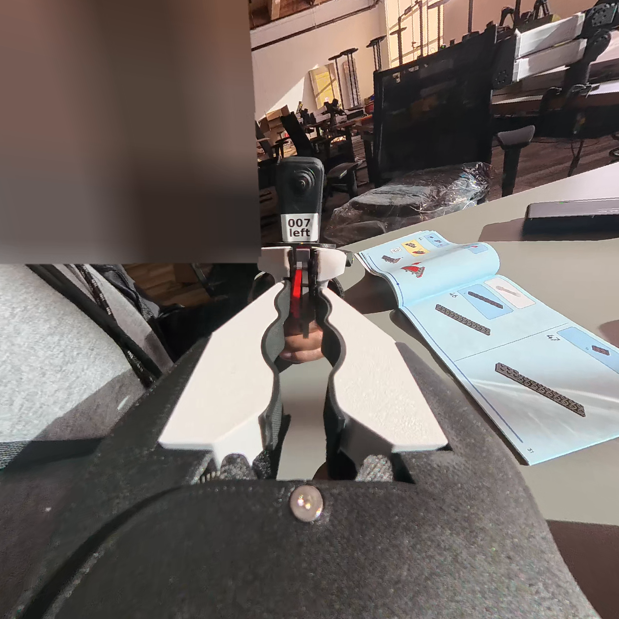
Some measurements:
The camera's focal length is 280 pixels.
does the camera sit more than 5 in from the open instruction booklet near (495, 340)
(yes/no)
Yes
Estimate the distance from the camera to the surface at (573, 205).
15.1 in.
Give me the direct distance from the counter near (568, 490) to the open instruction booklet near (495, 340).
They're about 5.2 in apart.
Estimate the distance from the camera to the counter near (568, 490).
The depth is 6.8 in.
For the log: distance between the surface at (497, 318) and the surface at (391, 447)?
My estimate is 11.5 in.
What's the z-distance of the surface at (477, 171) from the camera?
Roughly 38.6 in from the viewpoint.
Which of these two is further from the camera: the surface at (608, 242), the surface at (72, 443)?
Looks like the surface at (608, 242).
